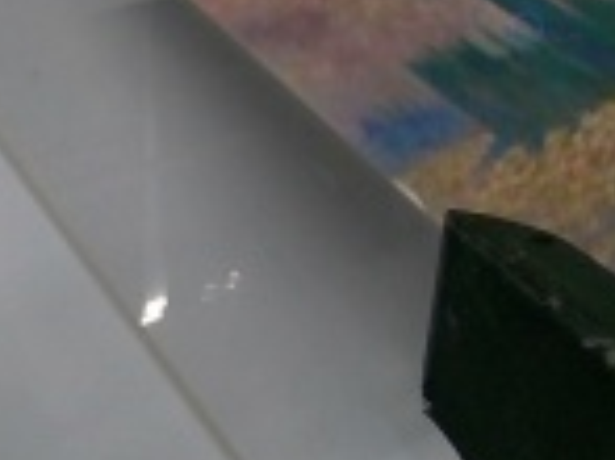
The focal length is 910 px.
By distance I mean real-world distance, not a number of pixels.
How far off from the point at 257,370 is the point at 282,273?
0.094ft

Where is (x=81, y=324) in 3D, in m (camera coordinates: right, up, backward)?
(-0.052, -0.021, -0.202)

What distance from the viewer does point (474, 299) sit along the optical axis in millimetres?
99

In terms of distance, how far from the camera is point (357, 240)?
0.798 ft

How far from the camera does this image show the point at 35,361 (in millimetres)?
193

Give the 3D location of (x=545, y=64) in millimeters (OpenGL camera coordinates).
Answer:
(57, 40, -242)

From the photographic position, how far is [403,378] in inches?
8.77

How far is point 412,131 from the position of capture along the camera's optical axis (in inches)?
8.29

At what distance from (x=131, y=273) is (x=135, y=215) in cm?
1.8

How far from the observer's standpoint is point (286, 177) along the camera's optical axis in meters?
0.248

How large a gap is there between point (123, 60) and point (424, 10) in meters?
0.081

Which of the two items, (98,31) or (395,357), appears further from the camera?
(98,31)

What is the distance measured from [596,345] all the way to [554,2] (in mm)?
199

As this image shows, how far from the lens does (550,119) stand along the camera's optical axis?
0.738ft

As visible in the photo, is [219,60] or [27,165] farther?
[219,60]

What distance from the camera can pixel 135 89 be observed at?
248mm

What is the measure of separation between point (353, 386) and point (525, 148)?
0.214 ft

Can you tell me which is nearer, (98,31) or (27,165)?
(27,165)

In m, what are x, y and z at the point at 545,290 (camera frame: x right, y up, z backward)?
(0.021, -0.006, -0.090)

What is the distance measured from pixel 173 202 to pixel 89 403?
60 millimetres

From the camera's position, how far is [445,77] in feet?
0.750
